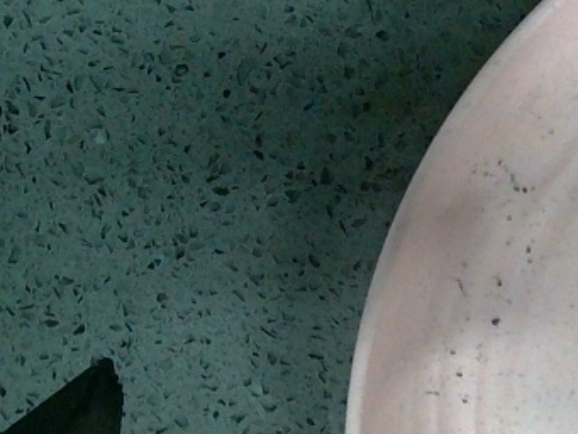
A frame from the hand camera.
| point 372,26 observed depth | 0.146 meters |
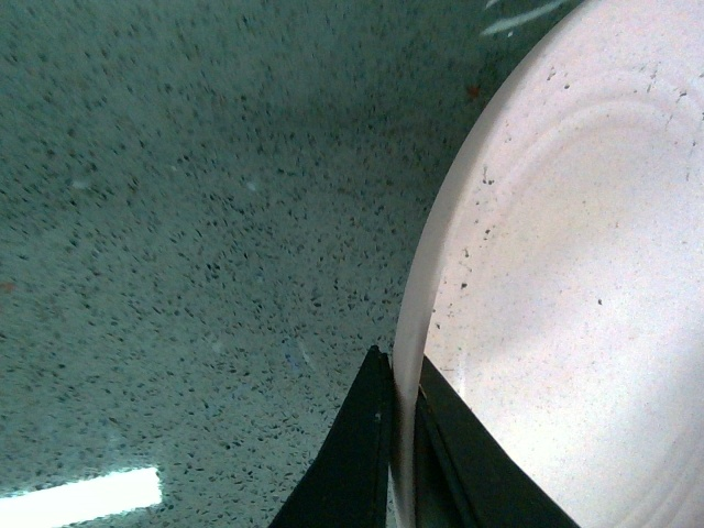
| point 444,383 observed depth | 0.084 meters |
